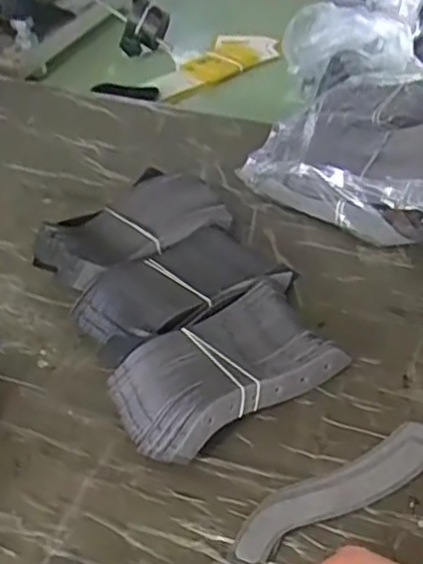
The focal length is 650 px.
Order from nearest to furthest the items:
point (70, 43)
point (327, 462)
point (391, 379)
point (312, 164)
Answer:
point (327, 462) < point (391, 379) < point (312, 164) < point (70, 43)

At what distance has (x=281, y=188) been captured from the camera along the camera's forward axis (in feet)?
2.145

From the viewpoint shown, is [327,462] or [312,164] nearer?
[327,462]

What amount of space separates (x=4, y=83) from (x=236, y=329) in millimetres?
569

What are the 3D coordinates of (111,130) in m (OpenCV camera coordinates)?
(-0.114, -0.172, 0.818)

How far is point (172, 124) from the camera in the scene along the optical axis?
804 mm

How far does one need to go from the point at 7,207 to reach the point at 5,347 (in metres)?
0.202

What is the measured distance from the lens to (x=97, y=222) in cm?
63.3

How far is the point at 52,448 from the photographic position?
1.602ft

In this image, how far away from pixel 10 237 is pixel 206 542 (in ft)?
1.296

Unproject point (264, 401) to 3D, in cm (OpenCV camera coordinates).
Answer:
(4.0, 9.0, 48.6)

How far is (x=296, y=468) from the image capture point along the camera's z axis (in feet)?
1.474

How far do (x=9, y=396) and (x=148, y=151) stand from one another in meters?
0.357

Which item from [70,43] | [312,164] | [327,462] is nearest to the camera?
[327,462]

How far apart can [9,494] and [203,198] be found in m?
0.330

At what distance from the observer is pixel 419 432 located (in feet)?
1.466

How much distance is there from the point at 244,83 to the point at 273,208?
0.369m

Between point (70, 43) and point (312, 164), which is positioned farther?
point (70, 43)

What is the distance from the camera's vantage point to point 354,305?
0.557 m

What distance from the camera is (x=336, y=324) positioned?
54.3 centimetres

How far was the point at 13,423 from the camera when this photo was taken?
20.16 inches

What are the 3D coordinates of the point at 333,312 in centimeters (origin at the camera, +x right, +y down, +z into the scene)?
(10.5, 2.7, 55.5)
